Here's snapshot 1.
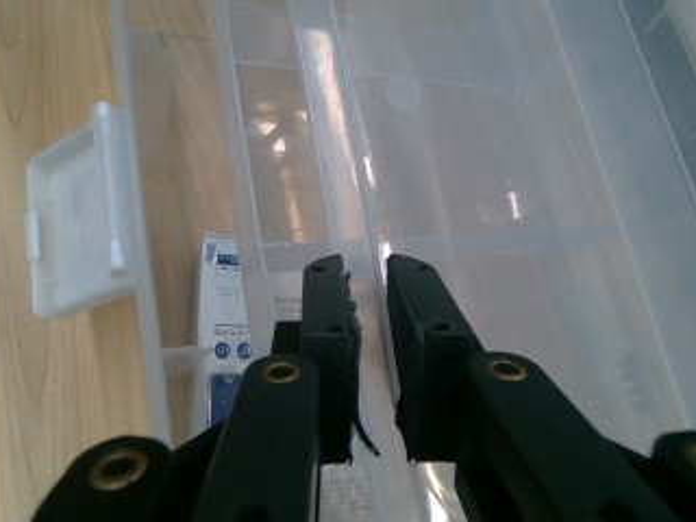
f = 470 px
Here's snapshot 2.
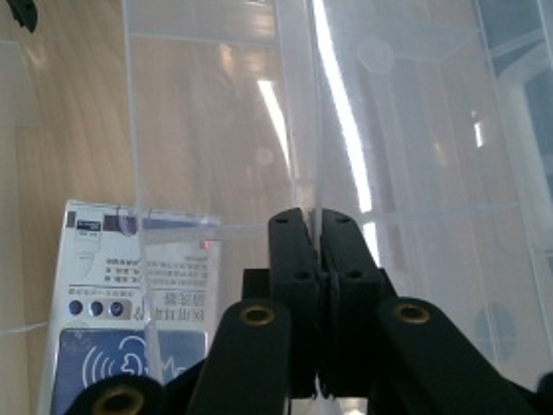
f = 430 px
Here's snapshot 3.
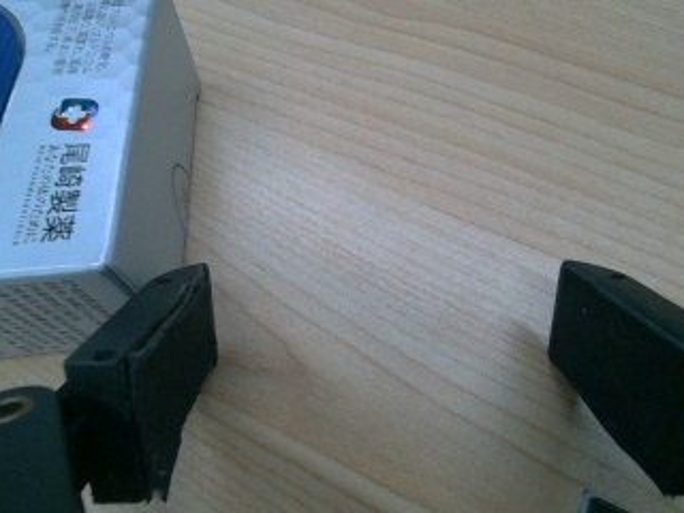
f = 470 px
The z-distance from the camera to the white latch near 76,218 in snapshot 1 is 180 mm.
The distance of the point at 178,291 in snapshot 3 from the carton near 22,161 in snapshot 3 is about 45 mm.
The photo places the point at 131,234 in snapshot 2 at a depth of 239 mm.
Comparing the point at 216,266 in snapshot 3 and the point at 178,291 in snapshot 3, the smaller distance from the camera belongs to the point at 178,291 in snapshot 3.
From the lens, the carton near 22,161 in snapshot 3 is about 90 mm away.
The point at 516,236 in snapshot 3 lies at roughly 118 mm from the camera.
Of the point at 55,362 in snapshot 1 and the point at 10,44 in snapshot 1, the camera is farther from the point at 10,44 in snapshot 1.
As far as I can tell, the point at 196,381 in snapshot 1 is 208 mm from the camera.
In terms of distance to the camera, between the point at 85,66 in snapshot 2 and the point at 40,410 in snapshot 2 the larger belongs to the point at 85,66 in snapshot 2.
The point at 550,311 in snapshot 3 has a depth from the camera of 109 mm.
